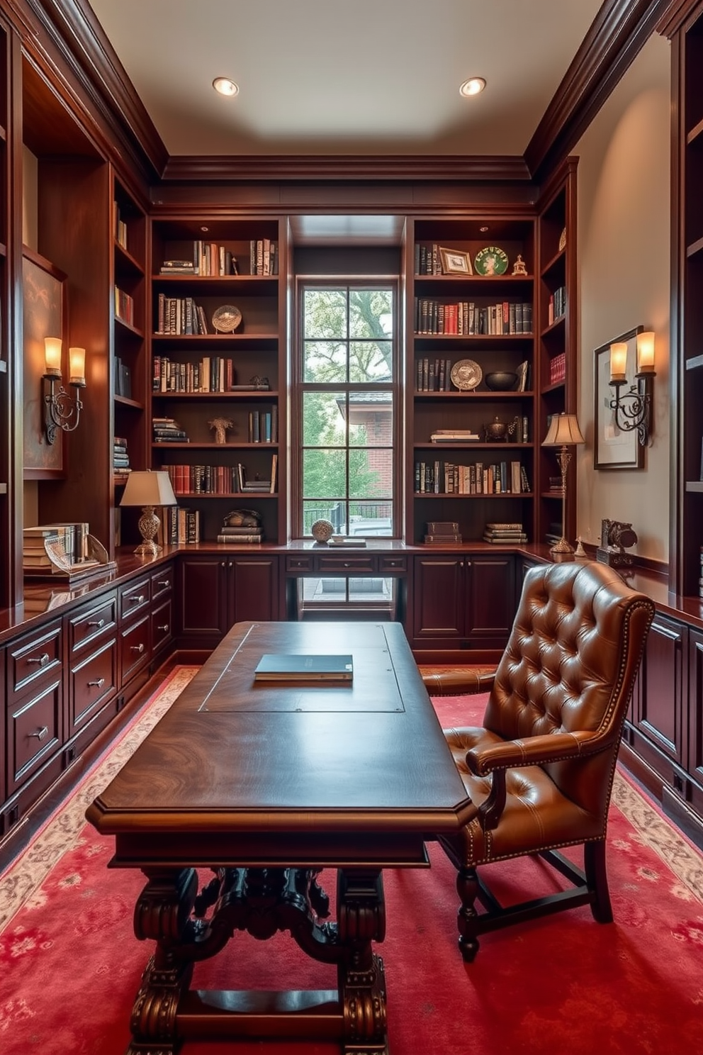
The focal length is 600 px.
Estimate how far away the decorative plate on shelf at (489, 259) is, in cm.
467.2
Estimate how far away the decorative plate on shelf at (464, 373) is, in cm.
472.3
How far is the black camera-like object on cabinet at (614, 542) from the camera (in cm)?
309.8
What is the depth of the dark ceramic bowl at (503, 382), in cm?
458.2
